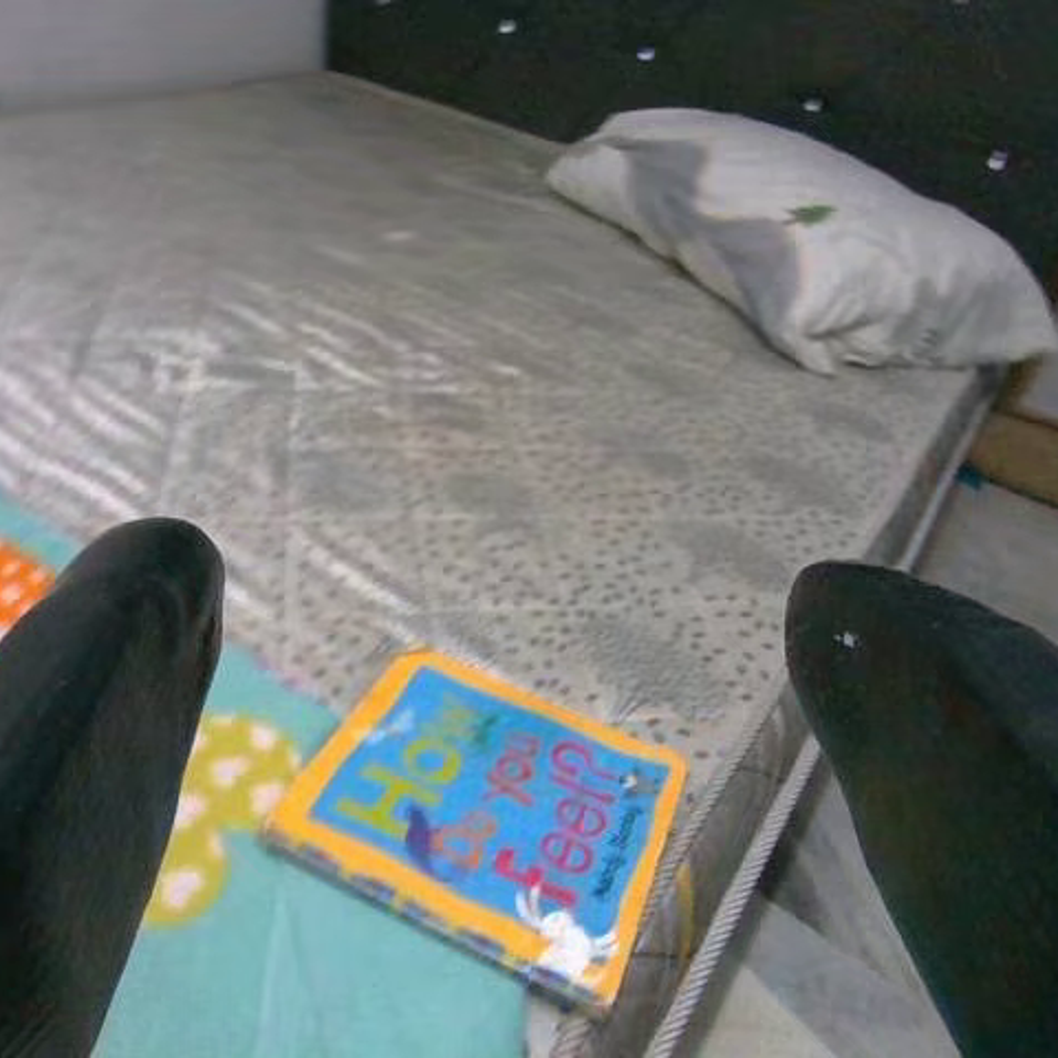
[request] Looking at the book @ 483,810, how wide is it? I need it in centimetres.
[reply] 17.2
[request] Could you work out the distance between the book @ 483,810 and the pillow @ 851,270? I need it in centimetres.
[reply] 71.5
[request] Along whichever side is longest, how long is the pillow @ 851,270? I need it in centimetres.
[reply] 59.5
[request] What depth does the camera see the book @ 483,810 at? I need it in centimetres.
[reply] 44.7
[request] What's the distance to the pillow @ 851,270 from the camera position? I need it in centimetres.
[reply] 90.3
